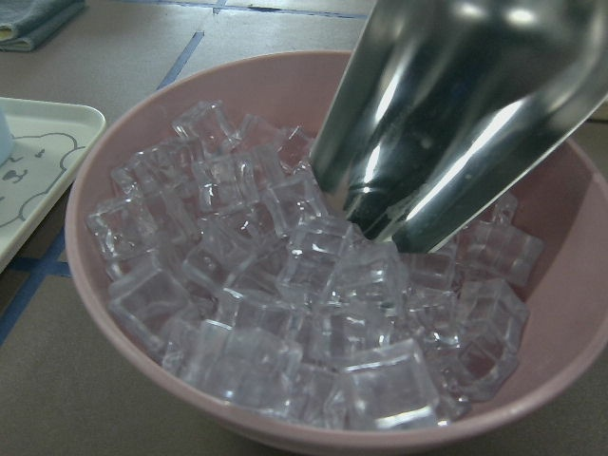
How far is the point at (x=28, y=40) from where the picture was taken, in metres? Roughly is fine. 0.43
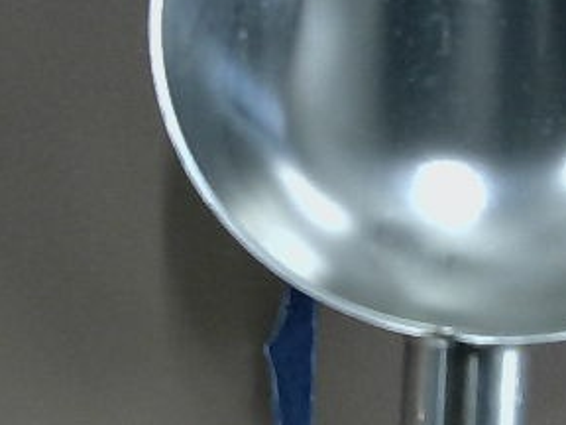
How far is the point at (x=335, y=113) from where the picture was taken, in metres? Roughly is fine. 0.16
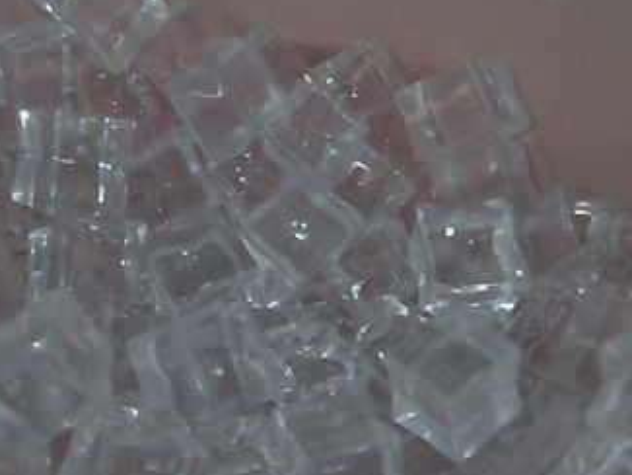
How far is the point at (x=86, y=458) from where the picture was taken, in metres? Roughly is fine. 0.17
